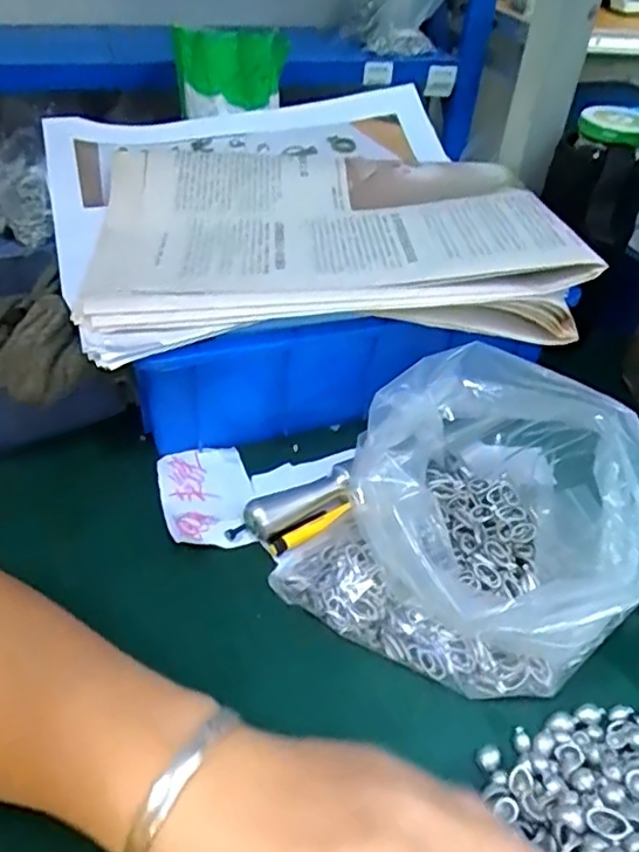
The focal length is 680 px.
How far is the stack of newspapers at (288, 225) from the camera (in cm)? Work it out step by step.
Edges: (62, 295), (603, 261)
True size parallel to the image plane ~ 36.3 cm
Size in the image = sqrt((603 - 62)**2 + (295 - 261)**2) = 542 px
Depth = focal length * true size / size in the image = 680 * 36.3 / 542 = 45.5 cm
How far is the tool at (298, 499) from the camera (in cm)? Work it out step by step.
Edges: (243, 523), (350, 479)
True size parallel to the image plane ~ 6.5 cm
Size in the image = sqrt((350 - 243)**2 + (523 - 479)**2) = 116 px
Depth = focal length * true size / size in the image = 680 * 6.5 / 116 = 38.1 cm
